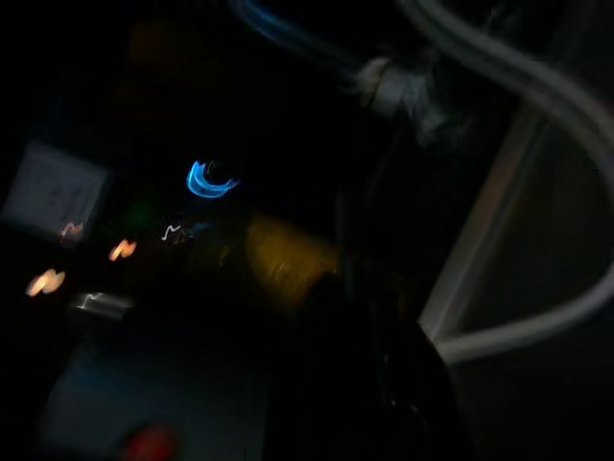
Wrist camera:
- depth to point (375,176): 0.417 m
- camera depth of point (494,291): 0.332 m
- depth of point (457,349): 0.327 m
